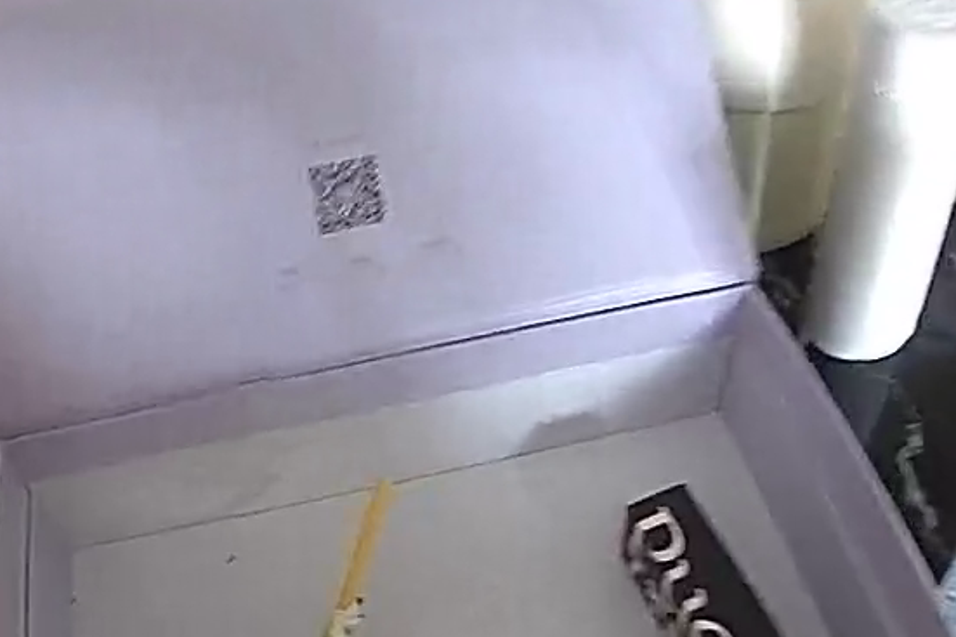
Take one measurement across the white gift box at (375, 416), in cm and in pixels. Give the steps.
Real size ~ 22.7 cm
Opposite edges: (0, 452), (815, 375)
Apparent size = sqrt((815 - 0)**2 + (452 - 375)**2) = 819 px
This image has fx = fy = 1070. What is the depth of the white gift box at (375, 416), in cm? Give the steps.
Depth = focal length * real size / apparent size = 1070 * 22.7 / 819 = 29.7 cm
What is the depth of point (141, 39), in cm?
28.4
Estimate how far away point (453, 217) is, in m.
0.290
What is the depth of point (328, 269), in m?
0.286
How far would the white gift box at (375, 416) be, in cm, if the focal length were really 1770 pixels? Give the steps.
Depth = focal length * real size / apparent size = 1770 * 22.7 / 819 = 49.1 cm
